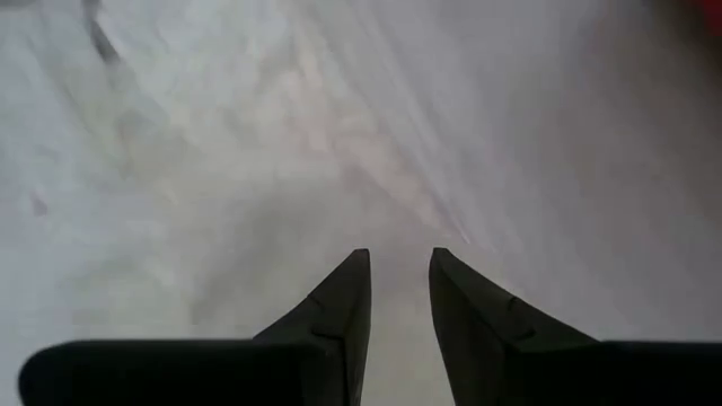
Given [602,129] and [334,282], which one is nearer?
[334,282]

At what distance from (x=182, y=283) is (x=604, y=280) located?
226 mm

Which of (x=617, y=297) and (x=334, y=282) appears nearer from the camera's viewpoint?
(x=334, y=282)

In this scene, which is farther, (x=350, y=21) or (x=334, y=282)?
(x=350, y=21)

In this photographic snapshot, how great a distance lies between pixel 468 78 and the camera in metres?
0.213

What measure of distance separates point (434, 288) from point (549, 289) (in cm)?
11.8

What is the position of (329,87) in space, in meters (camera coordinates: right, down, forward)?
(-0.022, -0.071, 0.221)

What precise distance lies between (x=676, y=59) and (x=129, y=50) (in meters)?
0.339

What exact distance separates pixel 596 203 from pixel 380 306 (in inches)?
5.00

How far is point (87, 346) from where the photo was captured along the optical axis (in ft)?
0.112

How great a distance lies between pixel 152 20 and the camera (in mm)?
245

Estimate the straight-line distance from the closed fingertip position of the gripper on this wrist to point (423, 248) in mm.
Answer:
89

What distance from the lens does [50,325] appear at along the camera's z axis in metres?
0.206

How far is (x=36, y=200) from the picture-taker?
22.6 cm

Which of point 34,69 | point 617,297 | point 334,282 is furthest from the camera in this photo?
point 34,69

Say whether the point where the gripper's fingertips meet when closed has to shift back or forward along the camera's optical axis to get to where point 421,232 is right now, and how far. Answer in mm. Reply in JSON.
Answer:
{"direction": "forward", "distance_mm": 88}

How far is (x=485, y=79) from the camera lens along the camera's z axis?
0.212 m

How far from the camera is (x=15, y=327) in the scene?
0.685ft

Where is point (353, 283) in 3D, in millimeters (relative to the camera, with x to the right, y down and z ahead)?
(-3, 17, 79)

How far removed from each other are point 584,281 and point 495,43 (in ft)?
0.471

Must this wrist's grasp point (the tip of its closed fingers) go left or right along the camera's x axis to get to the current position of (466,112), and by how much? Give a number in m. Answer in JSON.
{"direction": "right", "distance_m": 0.047}

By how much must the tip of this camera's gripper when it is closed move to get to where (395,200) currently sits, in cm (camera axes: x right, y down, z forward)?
(0.6, -2.1, 9.4)

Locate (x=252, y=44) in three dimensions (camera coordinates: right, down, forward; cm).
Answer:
(-7.4, -10.3, 23.2)

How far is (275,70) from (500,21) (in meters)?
0.141

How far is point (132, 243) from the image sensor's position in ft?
0.696

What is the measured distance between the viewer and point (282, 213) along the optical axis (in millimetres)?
207

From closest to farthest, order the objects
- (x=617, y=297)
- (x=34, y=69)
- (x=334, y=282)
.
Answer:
(x=334, y=282) < (x=617, y=297) < (x=34, y=69)
